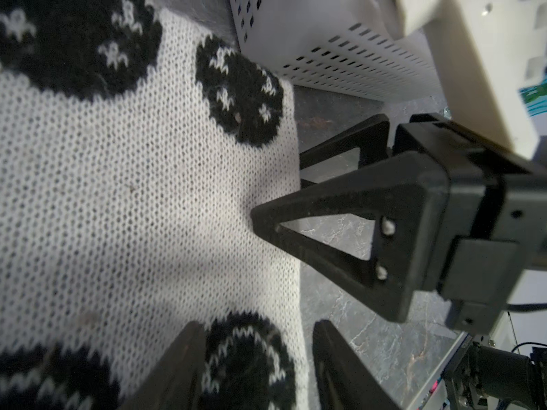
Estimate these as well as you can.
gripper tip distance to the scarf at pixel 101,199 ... 8cm
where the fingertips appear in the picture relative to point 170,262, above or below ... below
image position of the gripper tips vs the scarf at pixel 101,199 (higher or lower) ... lower
